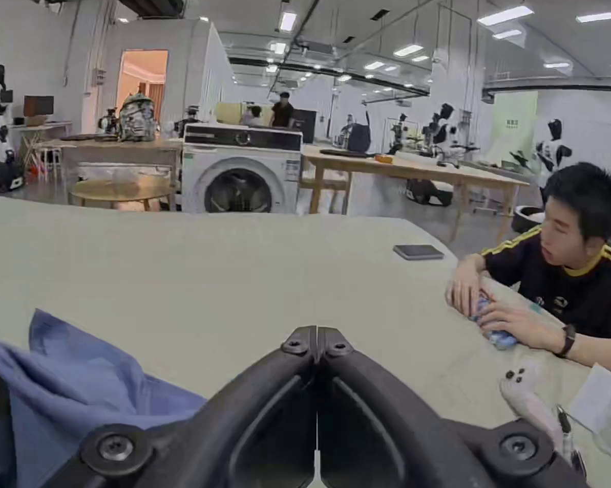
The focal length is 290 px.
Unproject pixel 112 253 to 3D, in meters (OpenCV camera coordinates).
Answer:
(-0.452, 0.036, 0.590)

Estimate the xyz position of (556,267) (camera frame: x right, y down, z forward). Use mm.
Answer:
(674, 91, 596)

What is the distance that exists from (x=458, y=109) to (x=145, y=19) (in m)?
7.39

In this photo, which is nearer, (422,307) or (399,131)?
(422,307)

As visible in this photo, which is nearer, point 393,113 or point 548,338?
point 548,338

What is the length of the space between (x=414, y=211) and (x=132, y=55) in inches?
261.01

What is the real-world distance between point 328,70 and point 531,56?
678.1 centimetres

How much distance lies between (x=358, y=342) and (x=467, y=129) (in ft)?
22.75

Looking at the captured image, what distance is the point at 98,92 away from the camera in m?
4.59

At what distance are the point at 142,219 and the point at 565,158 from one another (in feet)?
14.11

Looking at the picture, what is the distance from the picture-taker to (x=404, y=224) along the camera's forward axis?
3.442ft

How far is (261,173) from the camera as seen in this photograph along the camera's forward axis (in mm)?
1400

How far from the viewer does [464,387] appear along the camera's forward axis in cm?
34.3

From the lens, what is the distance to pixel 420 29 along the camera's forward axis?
19.980 feet

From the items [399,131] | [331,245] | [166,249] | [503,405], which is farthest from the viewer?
[399,131]

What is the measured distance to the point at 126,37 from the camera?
4.41 m

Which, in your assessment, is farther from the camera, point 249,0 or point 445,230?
point 249,0

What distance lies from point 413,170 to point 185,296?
1426 millimetres

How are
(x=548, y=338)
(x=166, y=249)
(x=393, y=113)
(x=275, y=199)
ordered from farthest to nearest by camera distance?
1. (x=393, y=113)
2. (x=275, y=199)
3. (x=166, y=249)
4. (x=548, y=338)

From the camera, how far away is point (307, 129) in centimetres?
785.4

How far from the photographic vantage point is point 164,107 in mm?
5258

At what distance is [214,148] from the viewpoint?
4.269ft

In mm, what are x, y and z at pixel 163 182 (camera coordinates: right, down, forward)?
(-972, -395, 1803)
